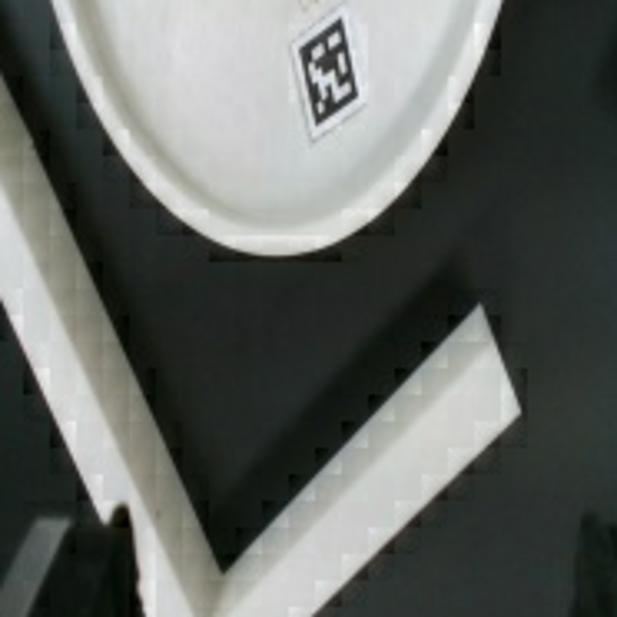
Q: Need the closer of point (x=227, y=502) and the disc near (x=260, y=68) to the camera.
A: the disc near (x=260, y=68)
Q: Tell me the distance from the viewpoint to point (x=515, y=442). No need to be exact.
A: ~10 in
Q: i need the depth for point (x=187, y=124)
No need to be exact.
A: ~9 in
Q: How far away does point (x=127, y=210) sit from the point where this was shot? No need to be exact.
A: ~10 in
Q: In terms of depth, which comes first from the camera: point (x=11, y=452) or point (x=68, y=24)?
A: point (x=68, y=24)
Q: How far is point (x=286, y=479) from where the picture was taken? No need to be exact.
A: ~10 in
Q: Between the disc near (x=260, y=68) and point (x=286, y=479), how far is it? No need to be exact.
A: ~4 in
Q: I want to know how far point (x=11, y=452) is from point (x=227, y=502). No need to be exact.
A: ~5 in
